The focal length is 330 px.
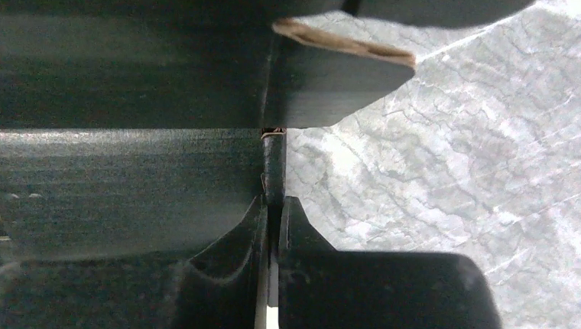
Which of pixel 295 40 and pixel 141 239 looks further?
pixel 141 239

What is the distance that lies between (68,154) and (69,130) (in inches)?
0.43

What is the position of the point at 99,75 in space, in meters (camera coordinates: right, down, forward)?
(-0.079, -0.037, 0.137)

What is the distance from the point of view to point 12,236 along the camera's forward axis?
15.5cm

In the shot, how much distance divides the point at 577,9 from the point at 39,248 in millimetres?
264

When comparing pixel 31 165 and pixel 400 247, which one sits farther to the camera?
pixel 400 247

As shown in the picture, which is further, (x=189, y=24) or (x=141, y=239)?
(x=141, y=239)

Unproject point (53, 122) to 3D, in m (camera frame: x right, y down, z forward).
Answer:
(-0.102, -0.018, 0.141)

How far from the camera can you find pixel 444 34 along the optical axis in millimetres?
137

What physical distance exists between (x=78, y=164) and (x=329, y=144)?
113 millimetres

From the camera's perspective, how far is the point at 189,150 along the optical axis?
0.490ft

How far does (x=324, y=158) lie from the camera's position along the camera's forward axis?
0.504ft

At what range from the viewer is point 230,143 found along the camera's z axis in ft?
0.49

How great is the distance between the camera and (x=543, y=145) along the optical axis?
0.16 meters

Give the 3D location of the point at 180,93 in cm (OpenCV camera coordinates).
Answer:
(-4.8, -3.0, 14.2)

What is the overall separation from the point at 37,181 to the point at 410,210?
0.17m

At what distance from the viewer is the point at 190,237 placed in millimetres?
165

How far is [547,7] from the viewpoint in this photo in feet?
0.45

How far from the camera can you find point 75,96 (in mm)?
139

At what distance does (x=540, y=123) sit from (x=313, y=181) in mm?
110

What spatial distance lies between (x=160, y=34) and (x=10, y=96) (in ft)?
0.22
